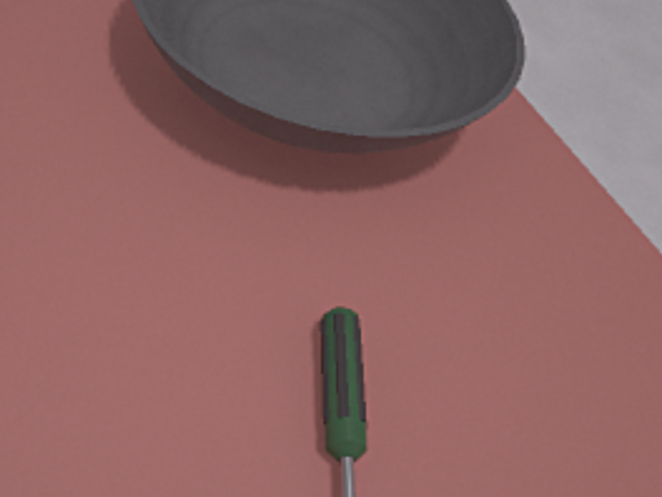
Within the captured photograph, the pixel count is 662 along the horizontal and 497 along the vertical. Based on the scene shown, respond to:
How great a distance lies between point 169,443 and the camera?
18.8cm

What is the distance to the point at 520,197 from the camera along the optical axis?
29.8 cm

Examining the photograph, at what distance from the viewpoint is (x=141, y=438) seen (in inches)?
7.35

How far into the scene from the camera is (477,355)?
0.790 ft

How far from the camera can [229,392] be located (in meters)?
0.204

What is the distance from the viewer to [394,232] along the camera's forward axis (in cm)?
26.7

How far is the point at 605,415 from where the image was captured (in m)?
0.240

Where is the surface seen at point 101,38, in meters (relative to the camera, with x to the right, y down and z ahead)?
(-0.093, -0.084, 0.291)

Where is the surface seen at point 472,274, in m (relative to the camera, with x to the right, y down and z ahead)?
(0.047, 0.011, 0.264)

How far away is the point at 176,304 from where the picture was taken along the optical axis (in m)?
0.219
